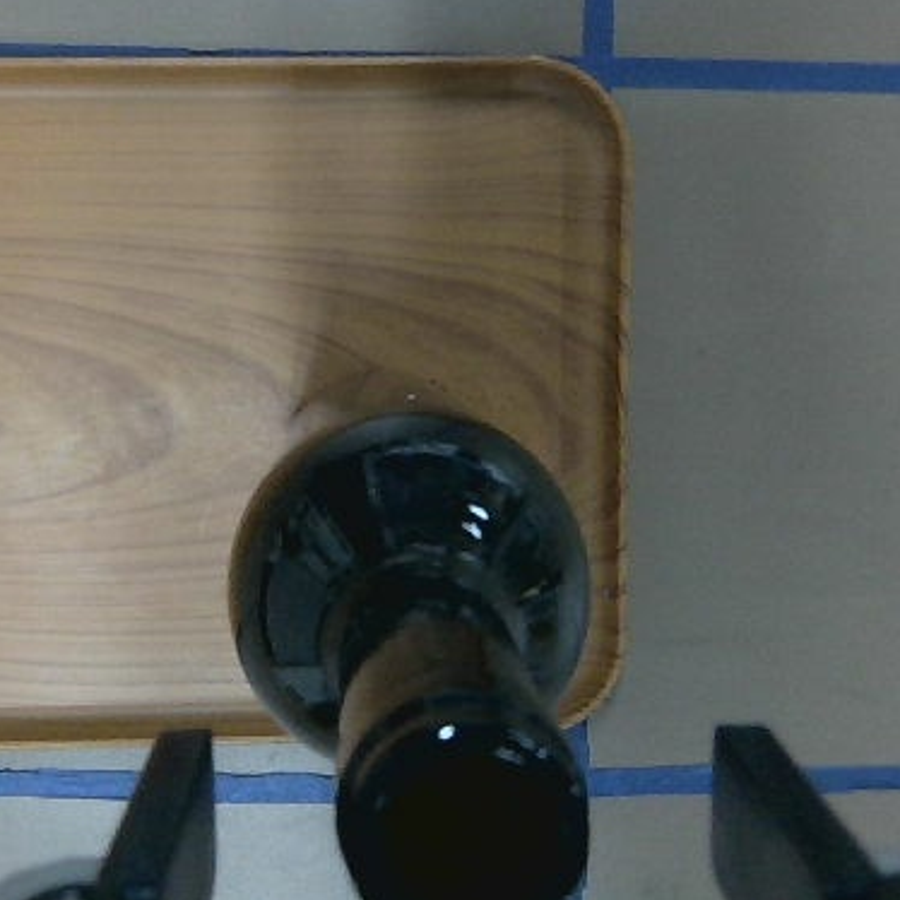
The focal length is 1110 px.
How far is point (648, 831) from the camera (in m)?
0.39
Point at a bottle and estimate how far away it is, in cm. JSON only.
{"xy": [410, 578], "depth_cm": 19.3}
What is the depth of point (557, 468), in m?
0.37
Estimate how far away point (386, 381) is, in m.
0.37
